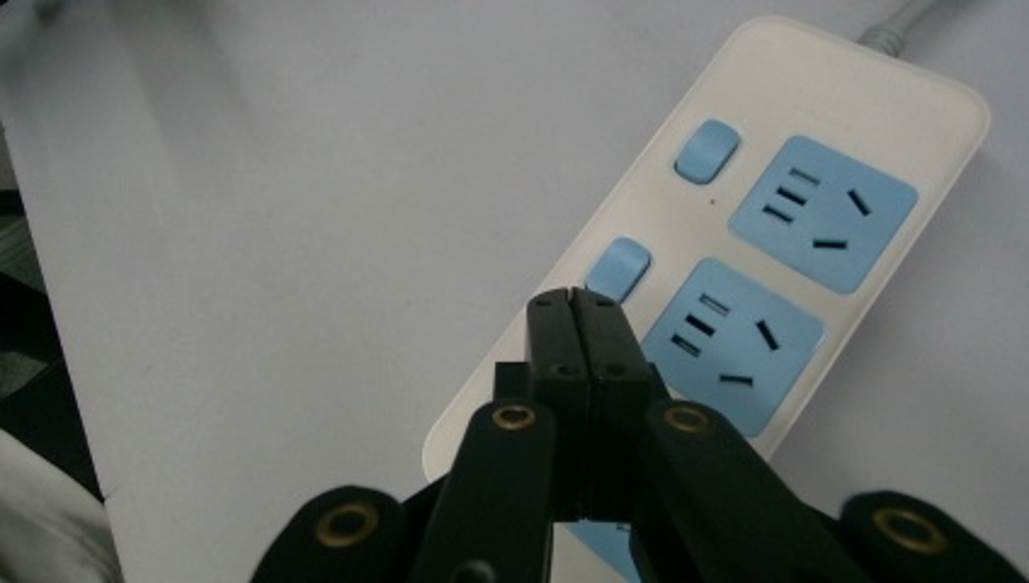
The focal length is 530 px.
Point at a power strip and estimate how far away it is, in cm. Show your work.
Position in the image: (777, 229)
Edge pixels: (665, 123), (882, 287)
Size in pixels = √((882 - 665)² + (287 - 123)²) = 272 px
Physical size ≈ 6.9 cm
Distance = focal length × physical size / size in pixels = 530 × 6.9 / 272 = 13.4 cm
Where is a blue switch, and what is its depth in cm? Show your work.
Position in the image: (707, 149)
Edge pixels: (689, 178), (725, 124)
Size in pixels = √((725 - 689)² + (178 - 124)²) = 65 px
Physical size ≈ 1.8 cm
Distance = focal length × physical size / size in pixels = 530 × 1.8 / 65 = 14.7 cm
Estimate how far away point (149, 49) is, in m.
0.259
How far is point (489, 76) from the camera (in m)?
0.206
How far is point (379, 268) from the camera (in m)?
0.192
